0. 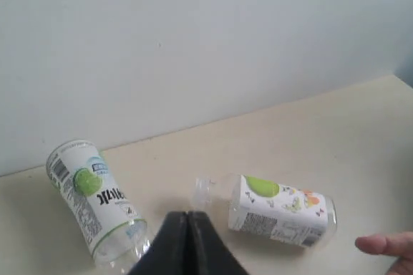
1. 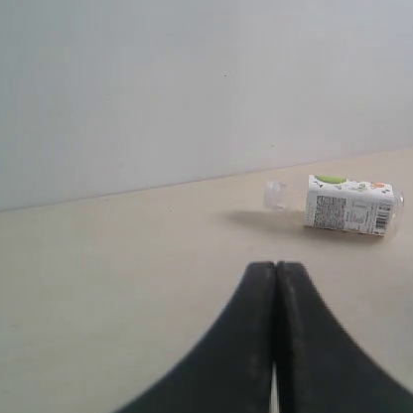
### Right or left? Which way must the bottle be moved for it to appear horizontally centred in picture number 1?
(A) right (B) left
(B)

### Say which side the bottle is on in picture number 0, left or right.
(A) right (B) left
(A)

